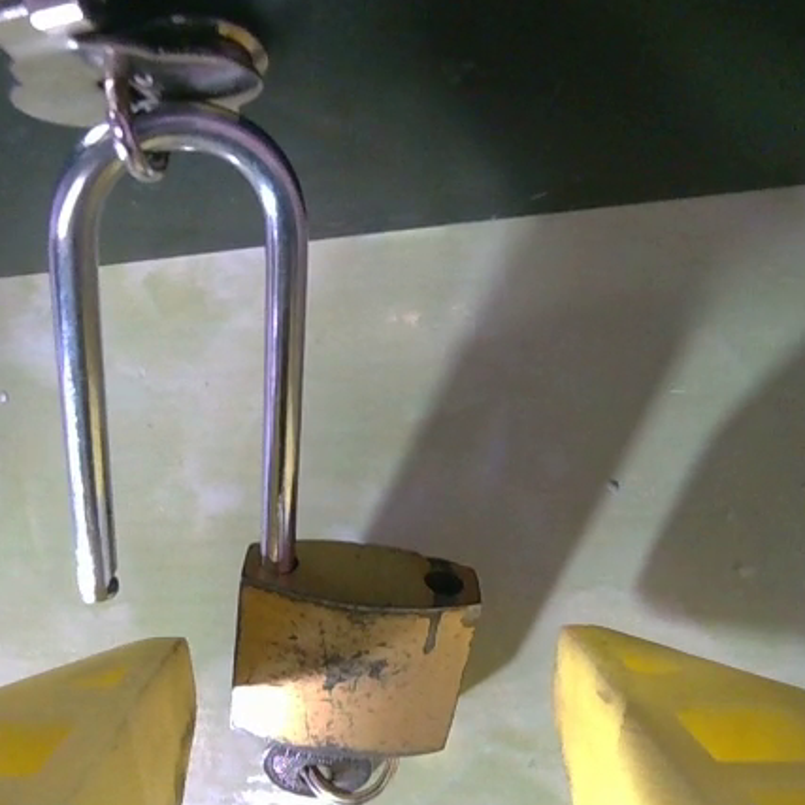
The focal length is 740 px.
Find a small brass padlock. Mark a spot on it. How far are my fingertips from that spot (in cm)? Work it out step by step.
Where the fingertips would meet: pixel (373, 669), depth ~ 9.3 cm
Small brass padlock: pixel (351, 640), depth ~ 8.9 cm
Forward = object depth - fingertip depth = 8.9 - 9.3 = -0.4 cm
Right of the fingertips ~ -0.3 cm
Down from the fingertips ~ -0.5 cm
Distance = sqrt(forward**2 + right**2 + down**2) = sqrt((-0.4)**2 + (-0.3)**2 + (-0.5)**2) = 0.7 cm
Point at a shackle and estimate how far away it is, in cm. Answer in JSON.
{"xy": [172, 127], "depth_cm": 6.3}
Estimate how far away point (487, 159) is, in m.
0.088
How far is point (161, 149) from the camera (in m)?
0.065
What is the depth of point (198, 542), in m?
0.121
